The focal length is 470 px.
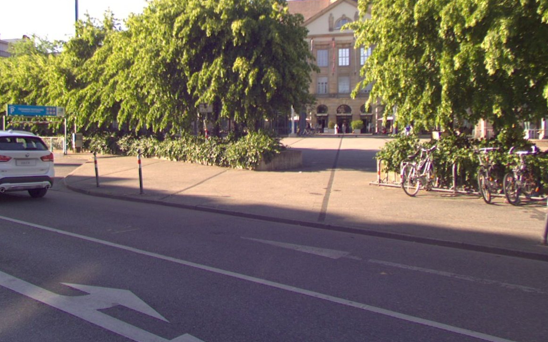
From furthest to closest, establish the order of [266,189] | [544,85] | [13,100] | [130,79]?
[13,100], [130,79], [266,189], [544,85]

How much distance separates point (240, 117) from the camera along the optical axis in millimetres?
17061

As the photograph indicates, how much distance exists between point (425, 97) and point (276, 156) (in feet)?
20.6

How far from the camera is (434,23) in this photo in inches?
460

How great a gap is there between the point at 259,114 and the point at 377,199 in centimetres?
640

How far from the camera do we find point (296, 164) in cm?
1742

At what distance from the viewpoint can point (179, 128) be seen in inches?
781

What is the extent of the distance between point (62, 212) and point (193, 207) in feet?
9.34

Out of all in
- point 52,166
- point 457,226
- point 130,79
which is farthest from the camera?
point 130,79

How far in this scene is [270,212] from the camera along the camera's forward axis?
32.8ft

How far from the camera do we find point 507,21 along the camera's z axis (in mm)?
10318

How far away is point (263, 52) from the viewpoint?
1678 cm

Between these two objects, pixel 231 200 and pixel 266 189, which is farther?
pixel 266 189

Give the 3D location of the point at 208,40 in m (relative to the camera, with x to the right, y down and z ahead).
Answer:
(-2.33, -4.52, 16.39)

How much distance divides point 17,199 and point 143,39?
41.8 ft

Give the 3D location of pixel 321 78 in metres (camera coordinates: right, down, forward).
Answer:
(1.65, -3.17, 16.78)

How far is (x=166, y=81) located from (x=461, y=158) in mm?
11542

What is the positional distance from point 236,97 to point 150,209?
7.11 m

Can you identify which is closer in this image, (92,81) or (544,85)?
(544,85)

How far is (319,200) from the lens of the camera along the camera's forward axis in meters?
11.7

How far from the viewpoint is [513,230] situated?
27.7 ft

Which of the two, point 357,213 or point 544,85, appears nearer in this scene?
point 357,213

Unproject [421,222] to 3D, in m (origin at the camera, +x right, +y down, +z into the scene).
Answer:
(2.60, 0.88, 9.09)
